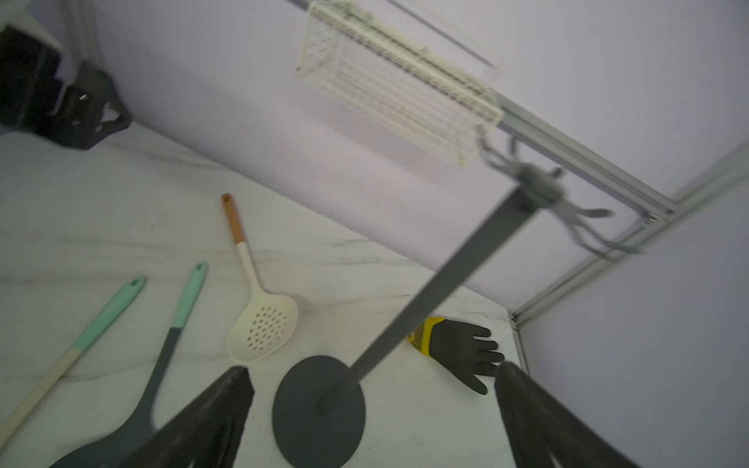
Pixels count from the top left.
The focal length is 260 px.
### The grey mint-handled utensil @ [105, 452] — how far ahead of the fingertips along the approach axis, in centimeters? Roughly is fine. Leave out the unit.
9

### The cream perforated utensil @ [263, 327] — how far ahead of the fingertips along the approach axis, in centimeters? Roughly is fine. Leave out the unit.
25

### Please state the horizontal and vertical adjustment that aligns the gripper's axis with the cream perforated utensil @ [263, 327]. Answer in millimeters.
left: 174 and down: 234

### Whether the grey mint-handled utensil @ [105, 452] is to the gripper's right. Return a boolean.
False

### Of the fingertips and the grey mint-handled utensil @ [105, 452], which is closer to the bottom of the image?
The grey mint-handled utensil @ [105, 452]

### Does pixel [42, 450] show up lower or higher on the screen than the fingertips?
Lower

